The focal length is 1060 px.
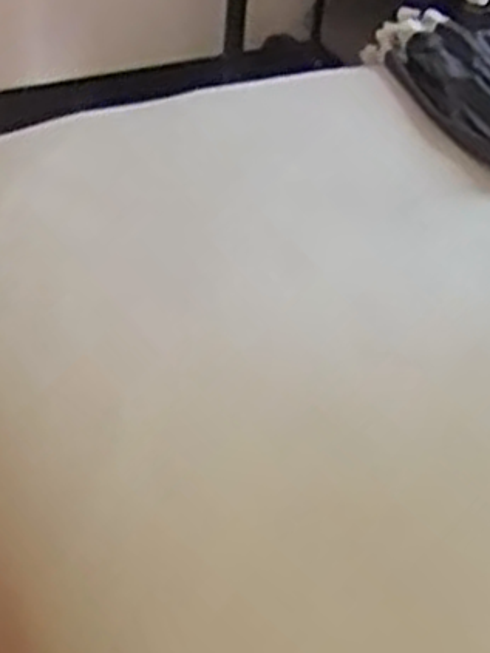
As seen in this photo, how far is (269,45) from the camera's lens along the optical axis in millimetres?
2020

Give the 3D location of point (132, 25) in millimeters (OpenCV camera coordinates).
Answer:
(-199, -536, 1883)

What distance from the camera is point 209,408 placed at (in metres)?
0.98

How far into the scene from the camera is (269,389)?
3.259 ft

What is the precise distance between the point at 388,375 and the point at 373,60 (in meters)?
0.61

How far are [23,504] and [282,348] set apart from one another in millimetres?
308

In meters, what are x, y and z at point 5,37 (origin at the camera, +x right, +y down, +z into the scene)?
(-0.431, -0.522, 1.927)

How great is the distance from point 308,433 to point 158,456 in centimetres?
13.0

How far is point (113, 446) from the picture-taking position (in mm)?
929

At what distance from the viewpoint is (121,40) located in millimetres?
1901

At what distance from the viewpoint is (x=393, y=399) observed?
960mm

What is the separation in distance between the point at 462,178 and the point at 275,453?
507mm

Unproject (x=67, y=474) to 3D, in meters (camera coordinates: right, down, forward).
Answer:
(-0.146, 0.122, 0.891)

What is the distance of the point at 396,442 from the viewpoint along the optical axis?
90.0 cm

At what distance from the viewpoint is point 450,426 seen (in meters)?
0.91

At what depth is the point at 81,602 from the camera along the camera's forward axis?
79.9 centimetres
